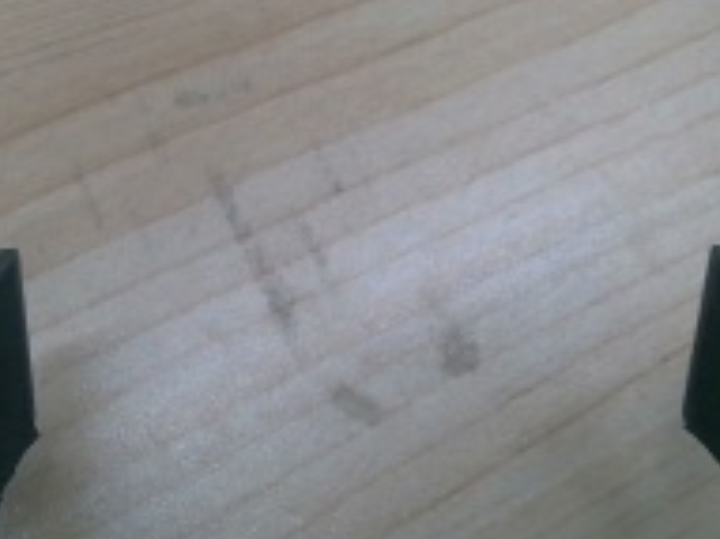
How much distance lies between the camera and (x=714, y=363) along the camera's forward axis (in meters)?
0.097

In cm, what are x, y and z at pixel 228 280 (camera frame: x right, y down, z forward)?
(-2.0, 0.2, 12.0)

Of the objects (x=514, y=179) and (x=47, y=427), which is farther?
(x=514, y=179)

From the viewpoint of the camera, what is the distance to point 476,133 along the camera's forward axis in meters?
0.136

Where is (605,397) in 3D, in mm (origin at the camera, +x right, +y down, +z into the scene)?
(35, 18, 122)

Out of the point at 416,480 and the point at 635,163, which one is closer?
the point at 416,480

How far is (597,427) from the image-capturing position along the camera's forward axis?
120 millimetres

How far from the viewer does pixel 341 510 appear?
111 millimetres

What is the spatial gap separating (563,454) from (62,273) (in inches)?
3.00

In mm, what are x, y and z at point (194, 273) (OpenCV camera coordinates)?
(-25, 1, 119)

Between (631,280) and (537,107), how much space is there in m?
0.033

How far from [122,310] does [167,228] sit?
0.048ft

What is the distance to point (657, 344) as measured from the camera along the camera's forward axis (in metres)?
0.126

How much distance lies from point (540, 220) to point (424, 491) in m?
0.046

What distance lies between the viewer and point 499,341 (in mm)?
123

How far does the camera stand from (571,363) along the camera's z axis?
12.3 cm

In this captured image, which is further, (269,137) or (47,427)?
(269,137)

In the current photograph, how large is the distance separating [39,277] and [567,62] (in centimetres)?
9.4

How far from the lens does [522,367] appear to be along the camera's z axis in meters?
0.122

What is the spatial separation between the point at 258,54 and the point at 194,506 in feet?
0.240

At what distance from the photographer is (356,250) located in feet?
0.409
